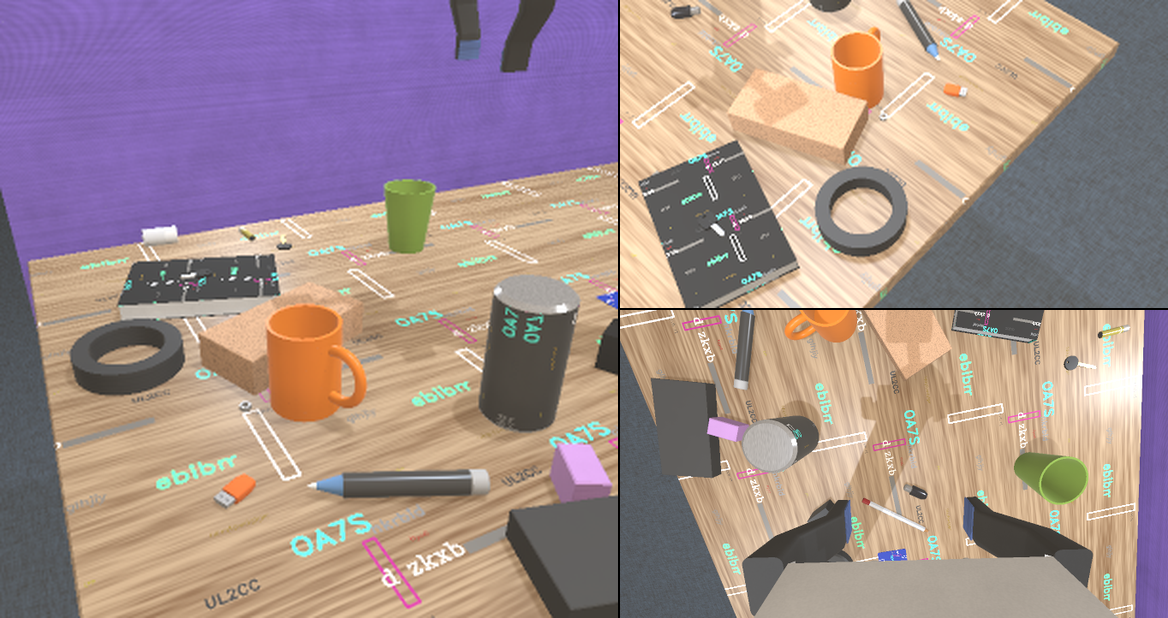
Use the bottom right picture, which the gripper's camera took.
What distance lies between the mug at (828,330) and the tips of the gripper (metres)? -> 0.280 m
How far is the pencil at (894,515) from the fingertips, broken down into sideways, up-down and forward-back (metres)? -> 0.004 m to the left, 0.124 m down, 0.267 m forward
Which way is the block at (726,428) from the gripper, left or right? -> left
Seen from my wrist camera, is the block at (726,428) above or below my line, and how far (metres)? -> 0.034 m up
fingertips—the box at (909,339) distance (metres)? -> 0.289 m
Tell me how far the end effector's fingertips are from the cup at (1055,479). Use metres. -> 0.361 m
Before grasping the can, should you move the gripper right? True or false? -> false
How far to the side of the end effector does the marker at (744,349) lie (metres)? -> 0.225 m to the left
